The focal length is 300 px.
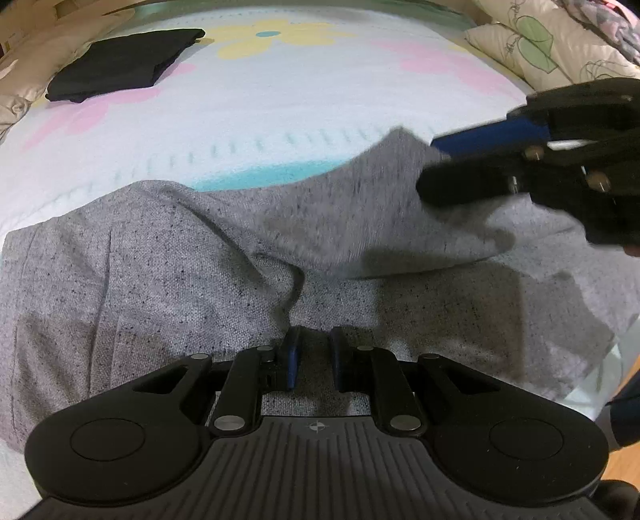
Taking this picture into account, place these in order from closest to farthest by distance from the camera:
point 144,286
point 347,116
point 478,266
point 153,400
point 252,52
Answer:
point 153,400 → point 144,286 → point 478,266 → point 347,116 → point 252,52

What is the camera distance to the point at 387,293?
6.13 inches

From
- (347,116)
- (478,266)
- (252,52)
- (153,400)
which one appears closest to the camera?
(153,400)

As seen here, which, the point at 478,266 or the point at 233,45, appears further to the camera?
the point at 233,45

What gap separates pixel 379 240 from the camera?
16.3 centimetres

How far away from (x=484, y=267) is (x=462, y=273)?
0.063 feet

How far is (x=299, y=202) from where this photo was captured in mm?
172

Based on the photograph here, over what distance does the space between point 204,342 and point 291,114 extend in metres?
0.232

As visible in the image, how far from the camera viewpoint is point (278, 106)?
0.273 m

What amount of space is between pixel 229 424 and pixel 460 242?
6.31 inches

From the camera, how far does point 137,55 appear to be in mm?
307

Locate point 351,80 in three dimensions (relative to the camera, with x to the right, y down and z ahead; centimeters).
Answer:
(4.0, -23.6, 32.3)

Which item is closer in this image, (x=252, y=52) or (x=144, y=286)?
(x=144, y=286)

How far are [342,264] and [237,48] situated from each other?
43.3 centimetres

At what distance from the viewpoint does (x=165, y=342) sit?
126 mm

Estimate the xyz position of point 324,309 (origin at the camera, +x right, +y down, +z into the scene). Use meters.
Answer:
(0.002, 0.021, 0.149)

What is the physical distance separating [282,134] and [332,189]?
109mm

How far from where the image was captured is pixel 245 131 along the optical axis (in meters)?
0.246

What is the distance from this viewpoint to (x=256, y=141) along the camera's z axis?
239mm

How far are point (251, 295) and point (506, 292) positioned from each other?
157mm

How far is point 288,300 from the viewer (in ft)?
0.489

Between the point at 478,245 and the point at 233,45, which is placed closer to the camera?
the point at 478,245

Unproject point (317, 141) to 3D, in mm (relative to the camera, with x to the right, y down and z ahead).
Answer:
(-2, -110, 245)
